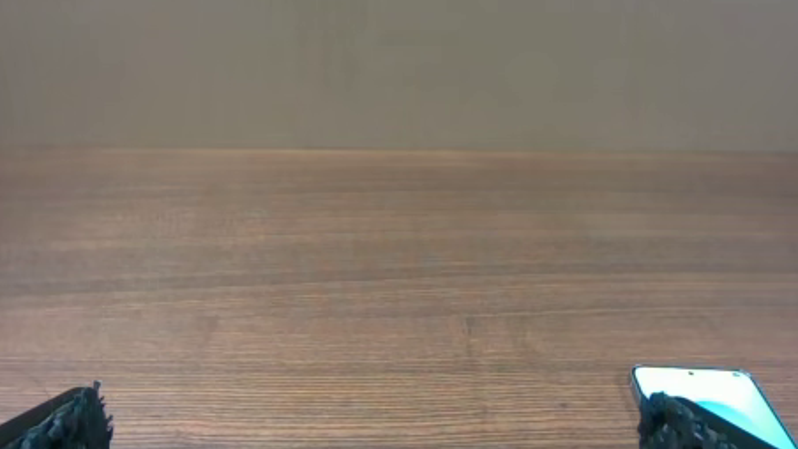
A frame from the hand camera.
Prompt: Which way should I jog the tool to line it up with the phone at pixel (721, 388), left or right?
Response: right

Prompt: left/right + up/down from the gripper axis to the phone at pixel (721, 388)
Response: right: 19.2 cm; down: 15.8 cm

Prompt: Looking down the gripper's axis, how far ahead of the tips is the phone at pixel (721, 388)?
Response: 18.0 cm

